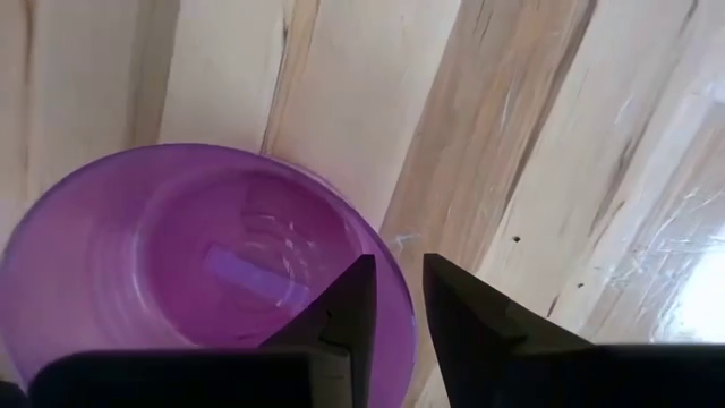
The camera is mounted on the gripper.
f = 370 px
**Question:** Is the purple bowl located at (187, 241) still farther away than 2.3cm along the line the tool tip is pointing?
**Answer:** yes

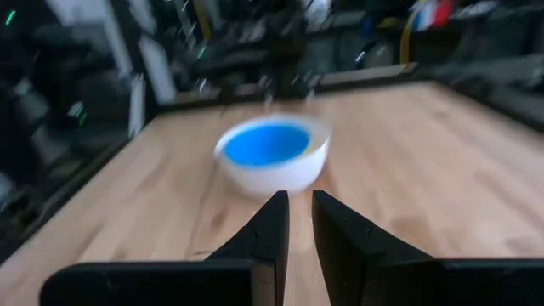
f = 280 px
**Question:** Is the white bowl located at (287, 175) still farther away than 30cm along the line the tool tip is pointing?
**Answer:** no

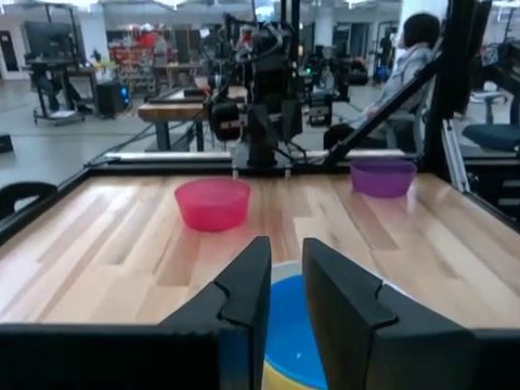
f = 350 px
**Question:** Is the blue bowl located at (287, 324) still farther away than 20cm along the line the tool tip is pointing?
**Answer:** no

